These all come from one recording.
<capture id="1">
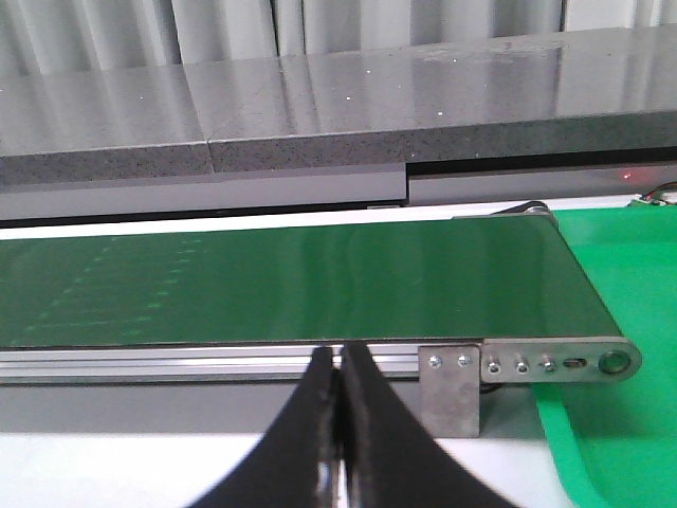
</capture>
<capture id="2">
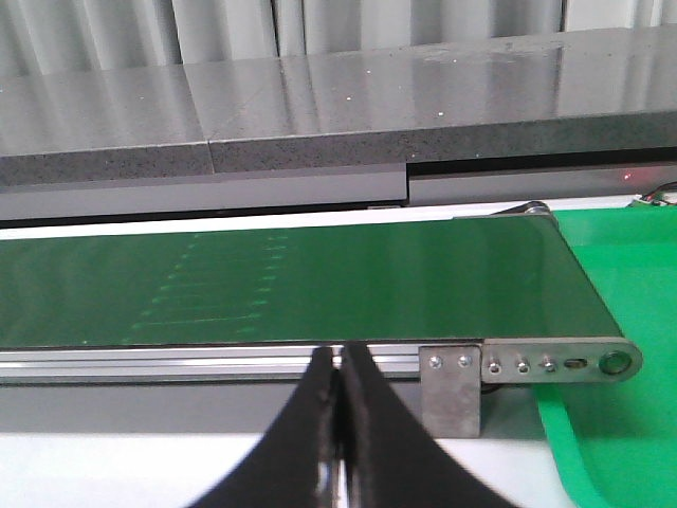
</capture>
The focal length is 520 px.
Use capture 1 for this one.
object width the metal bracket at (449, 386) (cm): 3.3
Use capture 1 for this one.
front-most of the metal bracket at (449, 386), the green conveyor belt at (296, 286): metal bracket
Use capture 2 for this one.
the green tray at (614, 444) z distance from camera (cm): 30.0
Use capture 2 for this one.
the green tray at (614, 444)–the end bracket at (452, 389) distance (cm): 9.7
